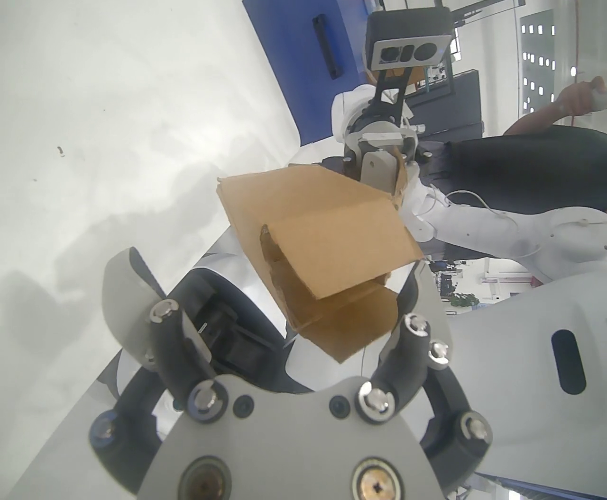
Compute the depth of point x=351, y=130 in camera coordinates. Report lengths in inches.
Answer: It's 11.3 in away.
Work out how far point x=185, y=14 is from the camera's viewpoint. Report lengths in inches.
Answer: Its depth is about 14.4 in.
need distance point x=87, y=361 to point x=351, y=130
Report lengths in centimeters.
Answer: Close to 41.7 cm.
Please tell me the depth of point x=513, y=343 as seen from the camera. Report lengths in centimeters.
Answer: About 26.4 cm from the camera.
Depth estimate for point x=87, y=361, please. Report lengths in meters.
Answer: 0.240 m, roughly.
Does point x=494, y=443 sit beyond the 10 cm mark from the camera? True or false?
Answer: True
